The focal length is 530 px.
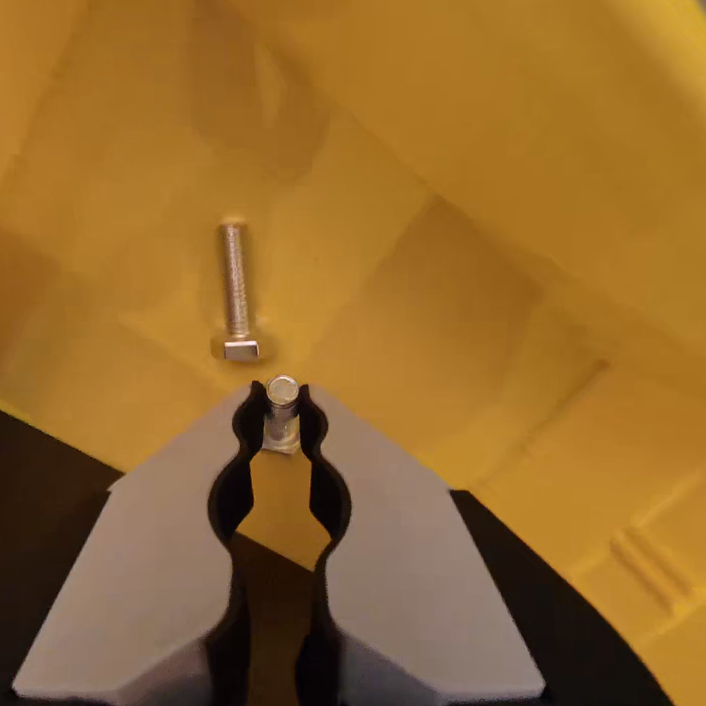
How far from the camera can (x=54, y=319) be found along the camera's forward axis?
156 millimetres

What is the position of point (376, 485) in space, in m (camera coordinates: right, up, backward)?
(0.004, -0.025, -0.095)

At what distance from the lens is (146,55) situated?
0.143 meters

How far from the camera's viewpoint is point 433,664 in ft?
0.206

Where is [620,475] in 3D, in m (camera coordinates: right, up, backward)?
(0.078, -0.039, -0.168)

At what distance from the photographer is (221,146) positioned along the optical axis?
15.3 cm

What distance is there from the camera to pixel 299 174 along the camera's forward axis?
15.9cm

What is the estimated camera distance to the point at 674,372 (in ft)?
0.518

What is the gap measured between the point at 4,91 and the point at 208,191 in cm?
5.2

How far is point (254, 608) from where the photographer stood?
0.161 m

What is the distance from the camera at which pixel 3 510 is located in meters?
0.126

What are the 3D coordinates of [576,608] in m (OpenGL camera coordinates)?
(0.030, -0.036, -0.073)

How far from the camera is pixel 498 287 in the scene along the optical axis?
0.590 ft
